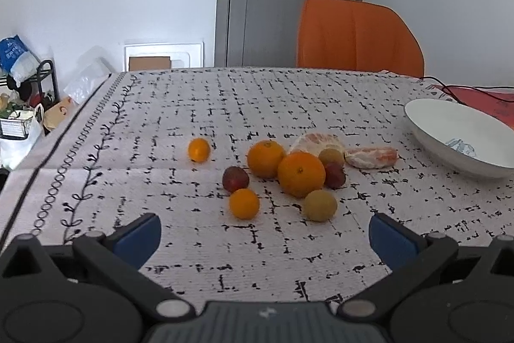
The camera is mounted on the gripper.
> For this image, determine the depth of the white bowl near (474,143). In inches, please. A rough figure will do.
The distance from the camera to the white bowl near (474,143) is 16 in.
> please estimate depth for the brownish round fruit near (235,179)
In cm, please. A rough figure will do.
The z-distance from the camera to the brownish round fruit near (235,179) is 28 cm.
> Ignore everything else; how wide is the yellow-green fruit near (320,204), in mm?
The physical width of the yellow-green fruit near (320,204) comes out to 29 mm.
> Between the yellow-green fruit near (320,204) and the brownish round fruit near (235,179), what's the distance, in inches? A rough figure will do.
The 3D distance between the yellow-green fruit near (320,204) and the brownish round fruit near (235,179) comes to 3 in.
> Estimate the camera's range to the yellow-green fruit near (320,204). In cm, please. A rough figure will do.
The camera is separated from the yellow-green fruit near (320,204) by 26 cm.
